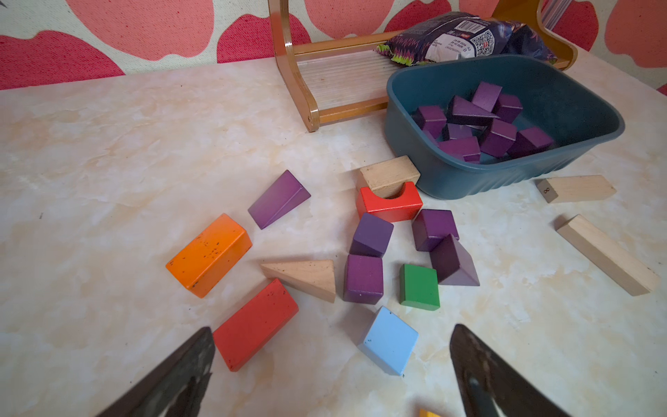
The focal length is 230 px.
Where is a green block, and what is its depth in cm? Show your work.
Location: (418, 287)
Edge pixels: (400, 287), (438, 287)
Span in pixels = 438 - 400 = 38 px
Real span: about 3.2 cm
Distance = focal length * real span / span in pixels = 230 * 3.2 / 38 = 19.4 cm
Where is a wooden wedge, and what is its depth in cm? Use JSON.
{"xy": [302, 278], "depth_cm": 18.4}
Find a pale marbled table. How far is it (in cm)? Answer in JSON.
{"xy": [108, 162], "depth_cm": 27.3}
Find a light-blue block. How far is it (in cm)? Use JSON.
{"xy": [387, 339], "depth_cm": 16.3}
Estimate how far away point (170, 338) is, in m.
0.183
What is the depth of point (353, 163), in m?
0.292
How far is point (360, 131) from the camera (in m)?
0.324
